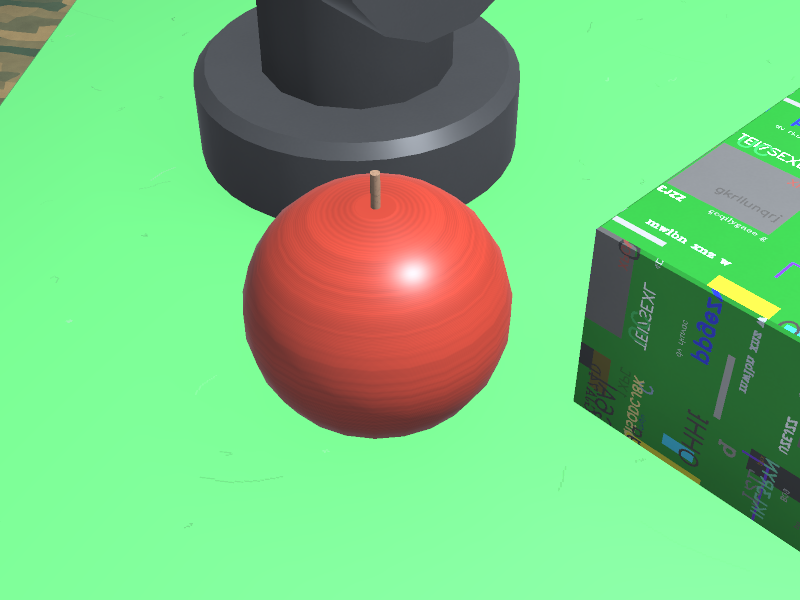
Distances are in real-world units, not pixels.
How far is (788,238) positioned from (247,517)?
0.151 metres

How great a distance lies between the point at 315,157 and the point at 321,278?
9.4cm

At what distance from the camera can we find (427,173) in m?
0.382

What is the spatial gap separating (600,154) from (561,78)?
52mm

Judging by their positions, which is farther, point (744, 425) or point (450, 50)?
point (450, 50)

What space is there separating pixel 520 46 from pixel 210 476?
0.243 meters

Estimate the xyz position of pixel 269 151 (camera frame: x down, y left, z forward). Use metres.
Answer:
(-0.046, 0.041, 0.378)

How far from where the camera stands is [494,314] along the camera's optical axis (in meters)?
0.301

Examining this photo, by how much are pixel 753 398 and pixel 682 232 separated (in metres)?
0.043

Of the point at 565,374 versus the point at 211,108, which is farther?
the point at 211,108

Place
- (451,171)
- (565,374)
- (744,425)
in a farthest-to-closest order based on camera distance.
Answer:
(451,171), (565,374), (744,425)

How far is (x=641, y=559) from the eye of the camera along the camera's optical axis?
29.9cm

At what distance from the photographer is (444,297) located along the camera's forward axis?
0.951 ft

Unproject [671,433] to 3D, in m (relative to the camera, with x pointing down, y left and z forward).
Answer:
(0.035, -0.070, 0.314)

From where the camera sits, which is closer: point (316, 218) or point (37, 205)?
point (316, 218)

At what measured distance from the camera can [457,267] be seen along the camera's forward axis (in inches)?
11.55

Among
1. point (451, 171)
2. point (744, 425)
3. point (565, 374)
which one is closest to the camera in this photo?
point (744, 425)

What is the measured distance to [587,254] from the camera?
0.387m

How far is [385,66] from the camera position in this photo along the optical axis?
0.379m

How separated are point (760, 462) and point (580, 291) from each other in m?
0.095

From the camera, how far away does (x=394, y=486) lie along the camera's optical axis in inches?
12.45

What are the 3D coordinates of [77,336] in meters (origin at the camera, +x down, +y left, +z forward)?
(0.011, 0.096, 0.359)

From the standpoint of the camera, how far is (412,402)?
0.296 metres
